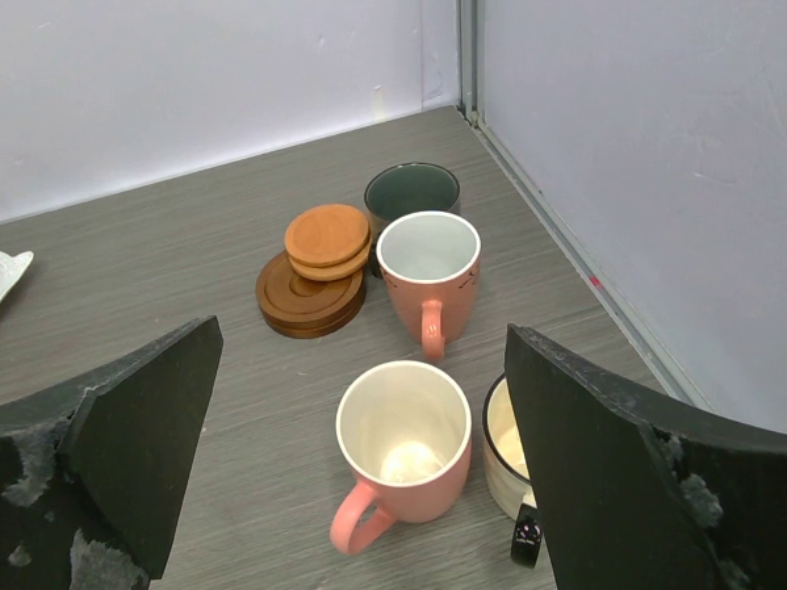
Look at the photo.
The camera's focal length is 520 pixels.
From the camera's view, is my hand to the right of the pink mug at (402, 415)?
[A] Yes
[B] No
B
In the image, going from the pink mug at (402, 415) to the dark green mug at (409, 188), is the direction up or down?
[A] up
[B] down
A
Are the jaws located left of the dark green mug at (409, 188) in this frame?
[A] No
[B] Yes
B
